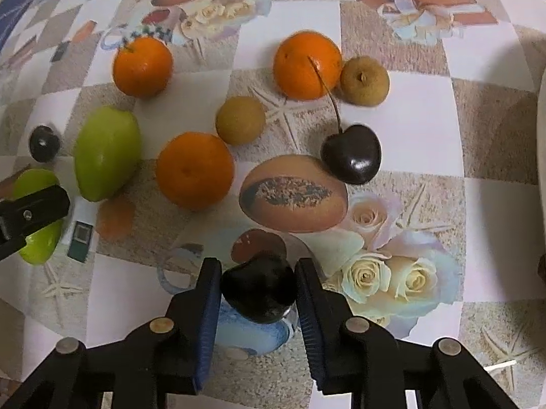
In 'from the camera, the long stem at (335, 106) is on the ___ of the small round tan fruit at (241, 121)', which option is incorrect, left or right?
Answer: left
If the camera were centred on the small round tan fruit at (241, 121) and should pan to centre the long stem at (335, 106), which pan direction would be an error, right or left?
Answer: left
